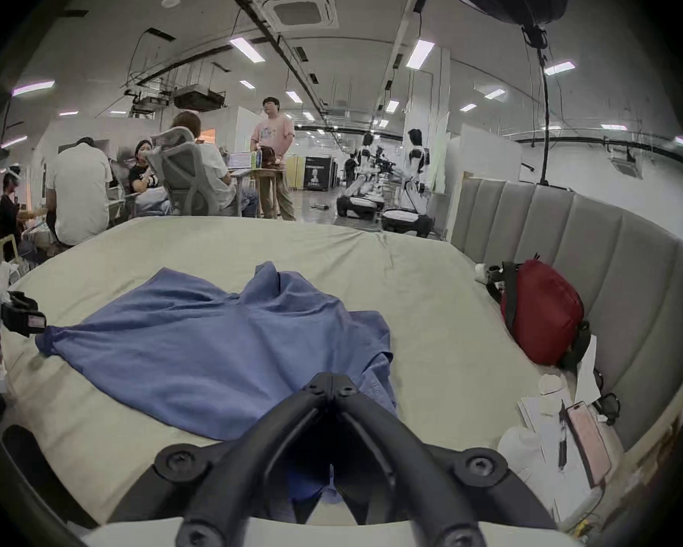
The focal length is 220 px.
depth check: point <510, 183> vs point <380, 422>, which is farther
point <510, 183>

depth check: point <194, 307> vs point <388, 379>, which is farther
point <194, 307>

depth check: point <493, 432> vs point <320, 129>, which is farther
point <320, 129>

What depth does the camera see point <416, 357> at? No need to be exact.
309 mm

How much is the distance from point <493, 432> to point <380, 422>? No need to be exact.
264 mm

